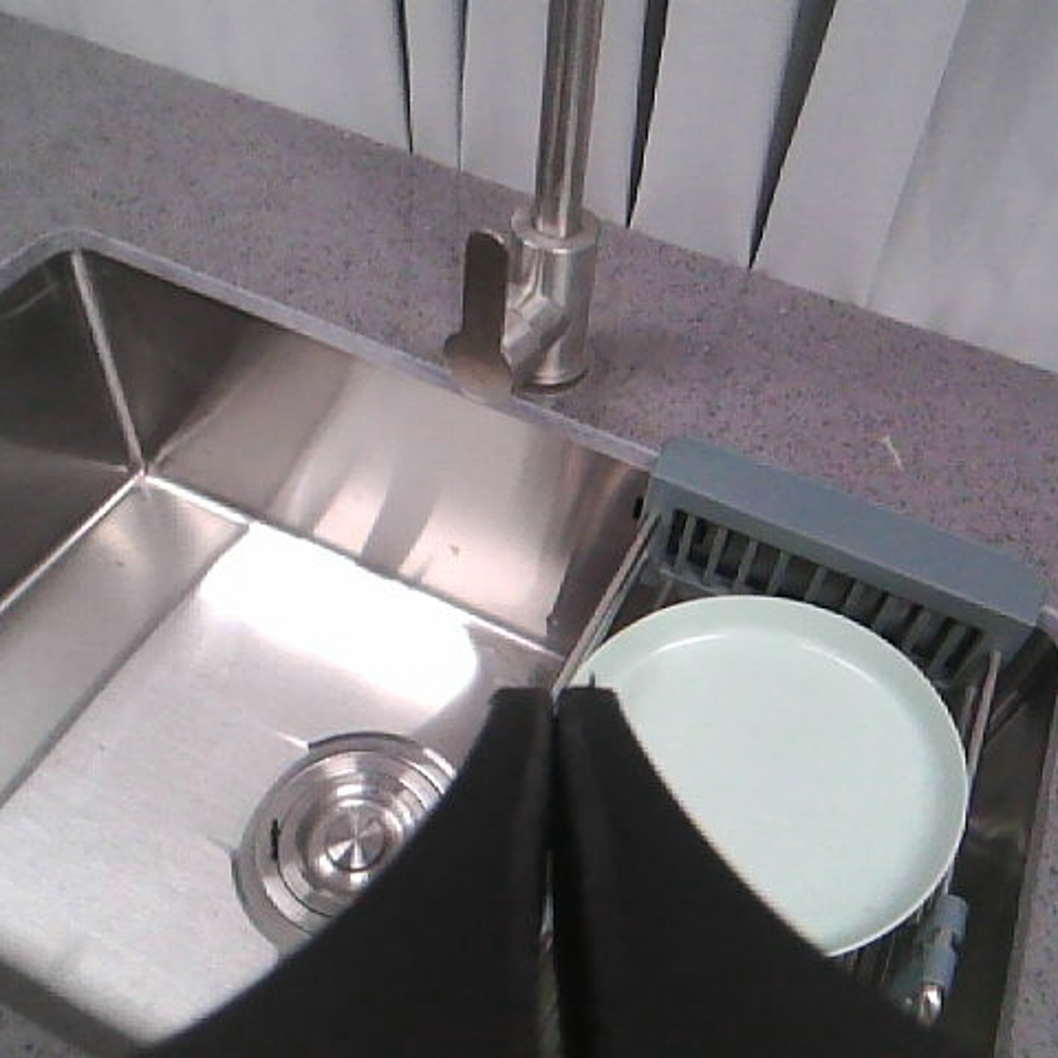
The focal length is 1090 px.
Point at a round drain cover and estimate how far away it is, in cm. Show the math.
Location: (336, 816)
Opposite edges: (247, 908), (413, 742)
Apparent size = sqrt((413 - 247)^2 + (908 - 742)^2) = 235 px
Physical size: about 12.8 cm
Depth = focal length * physical size / apparent size = 1090 * 12.8 / 235 = 59.4 cm
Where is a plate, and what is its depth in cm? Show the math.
Location: (807, 748)
Opposite edges: (686, 603), (929, 894)
Apparent size = sqrt((929 - 686)^2 + (894 - 603)^2) = 379 px
Physical size: about 17.3 cm
Depth = focal length * physical size / apparent size = 1090 * 17.3 / 379 = 49.8 cm
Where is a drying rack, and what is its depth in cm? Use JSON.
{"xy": [732, 527], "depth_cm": 54.3}
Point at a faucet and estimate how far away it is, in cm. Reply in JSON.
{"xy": [527, 281], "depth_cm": 53.6}
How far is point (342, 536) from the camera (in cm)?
72.4
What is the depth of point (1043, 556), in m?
0.53
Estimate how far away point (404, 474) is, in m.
0.65
